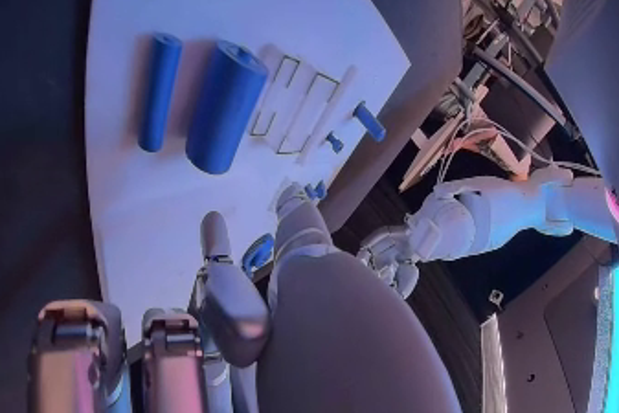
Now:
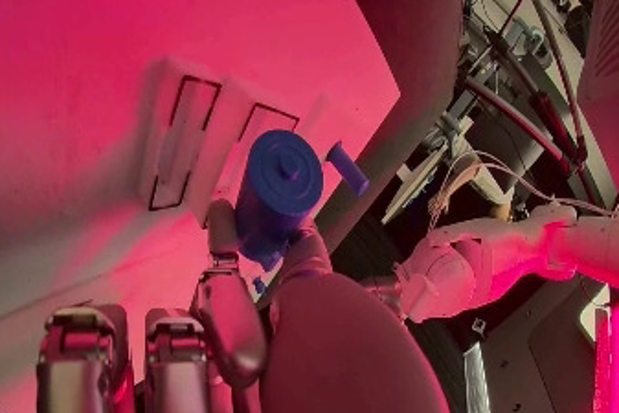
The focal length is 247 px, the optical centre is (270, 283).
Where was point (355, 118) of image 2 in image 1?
[374, 84]
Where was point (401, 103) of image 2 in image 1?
[412, 71]
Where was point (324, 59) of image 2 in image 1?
[353, 43]
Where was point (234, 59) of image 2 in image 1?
[303, 44]
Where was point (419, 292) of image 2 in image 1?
[425, 234]
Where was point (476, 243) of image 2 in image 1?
[476, 195]
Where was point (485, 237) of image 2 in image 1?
[485, 190]
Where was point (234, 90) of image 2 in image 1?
[304, 64]
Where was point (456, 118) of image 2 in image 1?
[471, 87]
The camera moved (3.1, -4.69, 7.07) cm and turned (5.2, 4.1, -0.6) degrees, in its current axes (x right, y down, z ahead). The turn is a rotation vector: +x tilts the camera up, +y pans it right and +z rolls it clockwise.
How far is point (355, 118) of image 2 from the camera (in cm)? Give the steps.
Match in image 1: (374, 84)
Lens distortion: too large to triangulate
Estimated depth ≈ 21.3 cm
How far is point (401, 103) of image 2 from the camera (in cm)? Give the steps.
Match in image 1: (412, 71)
Lens distortion: too large to triangulate
Estimated depth ≈ 27.5 cm
